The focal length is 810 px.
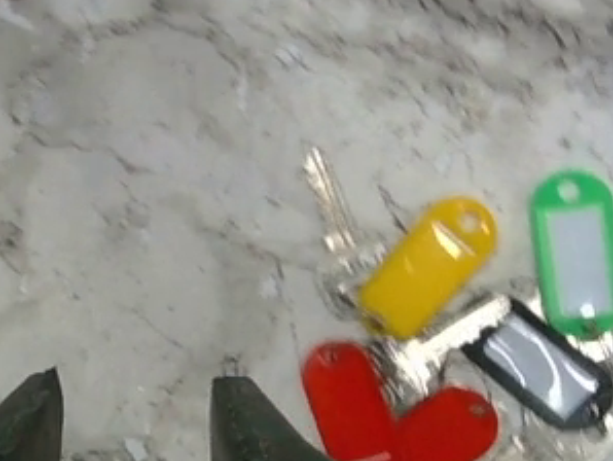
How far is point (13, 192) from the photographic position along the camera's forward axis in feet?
0.869

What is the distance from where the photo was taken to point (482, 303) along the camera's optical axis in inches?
9.67

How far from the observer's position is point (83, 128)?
26.4 cm

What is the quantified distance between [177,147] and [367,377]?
0.307 feet

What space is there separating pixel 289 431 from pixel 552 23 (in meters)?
0.180

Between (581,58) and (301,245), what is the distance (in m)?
0.096

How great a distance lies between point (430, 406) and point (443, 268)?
0.040m

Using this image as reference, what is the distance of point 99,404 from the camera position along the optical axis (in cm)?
25.6

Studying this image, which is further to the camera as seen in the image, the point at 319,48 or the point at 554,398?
the point at 319,48

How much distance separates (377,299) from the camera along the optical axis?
246 millimetres

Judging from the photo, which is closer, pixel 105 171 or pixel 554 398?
pixel 554 398

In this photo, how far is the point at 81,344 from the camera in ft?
0.847

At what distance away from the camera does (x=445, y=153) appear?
0.253 m

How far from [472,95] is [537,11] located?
30 mm

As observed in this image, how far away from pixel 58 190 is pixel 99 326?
0.156ft

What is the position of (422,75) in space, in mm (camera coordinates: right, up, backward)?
(34, 46, -255)

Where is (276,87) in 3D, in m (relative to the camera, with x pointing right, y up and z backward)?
(-0.010, 0.044, -0.259)

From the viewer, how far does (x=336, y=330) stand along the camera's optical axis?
0.251 meters

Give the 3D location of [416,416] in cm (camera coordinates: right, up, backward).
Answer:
(3.2, -5.4, -24.1)

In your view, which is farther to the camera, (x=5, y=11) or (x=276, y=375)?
(x=5, y=11)

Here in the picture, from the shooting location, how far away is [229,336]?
0.832 ft
